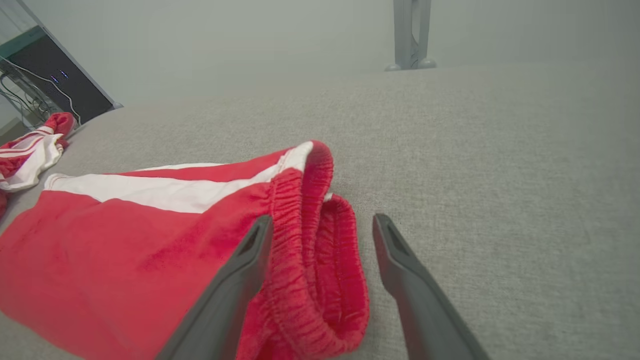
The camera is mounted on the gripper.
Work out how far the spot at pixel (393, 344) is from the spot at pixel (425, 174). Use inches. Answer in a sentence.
From the spot at pixel (393, 344) to the spot at pixel (425, 174) it is 4.3 inches.

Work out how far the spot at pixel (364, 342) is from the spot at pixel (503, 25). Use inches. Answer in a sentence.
From the spot at pixel (364, 342) to the spot at pixel (503, 25) it is 23.3 inches.

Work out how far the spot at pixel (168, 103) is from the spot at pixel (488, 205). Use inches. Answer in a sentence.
From the spot at pixel (168, 103) to the spot at pixel (488, 205) it is 18.1 inches.

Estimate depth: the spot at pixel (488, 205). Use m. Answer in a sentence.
The range from the camera to the spot at pixel (488, 205) is 0.147 meters.

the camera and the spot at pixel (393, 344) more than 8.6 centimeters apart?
yes

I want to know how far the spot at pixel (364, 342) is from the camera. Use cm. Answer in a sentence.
The spot at pixel (364, 342) sits 12.0 centimeters from the camera.

